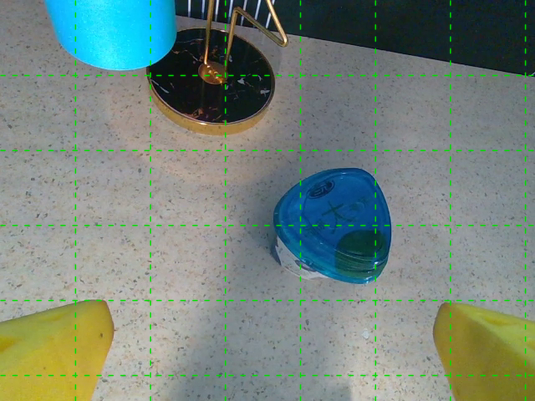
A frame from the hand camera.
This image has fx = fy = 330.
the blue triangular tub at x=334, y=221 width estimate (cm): 10
